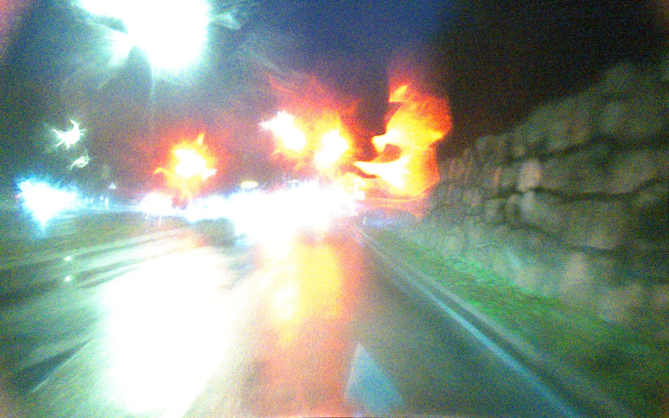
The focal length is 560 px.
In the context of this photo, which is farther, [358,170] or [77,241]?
[358,170]

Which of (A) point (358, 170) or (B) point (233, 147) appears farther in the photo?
(B) point (233, 147)

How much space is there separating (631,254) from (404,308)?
3300 millimetres

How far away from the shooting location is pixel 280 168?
56.1 metres

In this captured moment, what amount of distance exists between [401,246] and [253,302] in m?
11.0

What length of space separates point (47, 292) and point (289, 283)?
4132mm

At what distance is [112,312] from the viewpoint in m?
7.40

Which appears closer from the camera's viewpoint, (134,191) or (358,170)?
(358,170)

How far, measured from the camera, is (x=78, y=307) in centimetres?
795

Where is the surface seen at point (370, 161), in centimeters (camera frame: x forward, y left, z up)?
(4648, -256, 349)

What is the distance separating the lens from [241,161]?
55404 millimetres

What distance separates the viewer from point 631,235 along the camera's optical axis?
6.15 m

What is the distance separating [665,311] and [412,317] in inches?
128

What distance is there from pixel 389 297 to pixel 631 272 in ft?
13.3

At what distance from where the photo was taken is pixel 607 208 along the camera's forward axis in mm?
6850

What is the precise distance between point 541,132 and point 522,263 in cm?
211

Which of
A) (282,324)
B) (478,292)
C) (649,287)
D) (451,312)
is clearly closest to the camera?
(649,287)

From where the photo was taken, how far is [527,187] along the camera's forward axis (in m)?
9.65

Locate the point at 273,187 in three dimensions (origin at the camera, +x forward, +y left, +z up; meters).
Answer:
(55.91, 6.61, 1.73)

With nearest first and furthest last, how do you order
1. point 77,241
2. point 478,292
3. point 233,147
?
1. point 478,292
2. point 77,241
3. point 233,147

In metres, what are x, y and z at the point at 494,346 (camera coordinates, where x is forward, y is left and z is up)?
(6.43, -1.76, -1.54)

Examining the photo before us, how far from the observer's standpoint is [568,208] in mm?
7914

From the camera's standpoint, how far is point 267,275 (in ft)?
39.0
